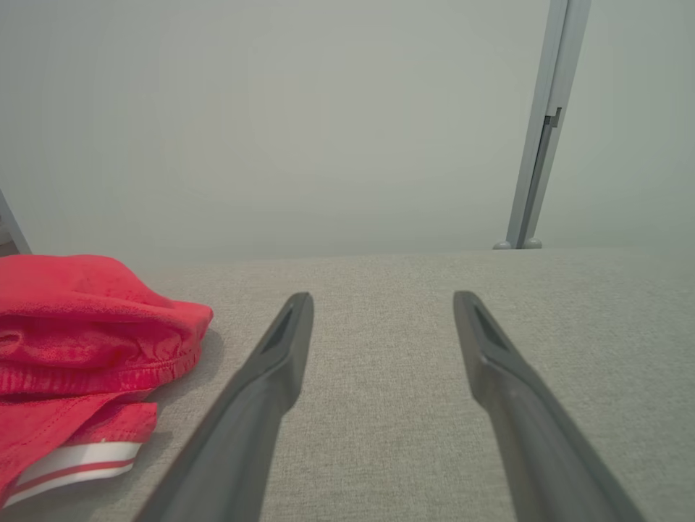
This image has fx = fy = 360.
In camera coordinates, the point at x=40, y=441 has a depth of 17.4 centimeters.
Comparing how far the point at x=330, y=36 and the point at x=591, y=360 are from the camera, the farther is the point at x=330, y=36.
distance from the point at x=434, y=203 to the point at x=40, y=441 is roughly 64.7 centimeters
As the crow flies, the point at x=494, y=469 to the point at x=395, y=157 is 56.8 centimeters.
Compared with the point at x=425, y=314, the point at x=395, y=157 is farther from the lens by 34.7 centimeters.
Of the point at x=434, y=203 and the point at x=494, y=469, the more distant from the viewpoint is the point at x=434, y=203.
The vector from the point at x=425, y=314 to the point at x=330, y=36 has a length of 48.9 centimeters.
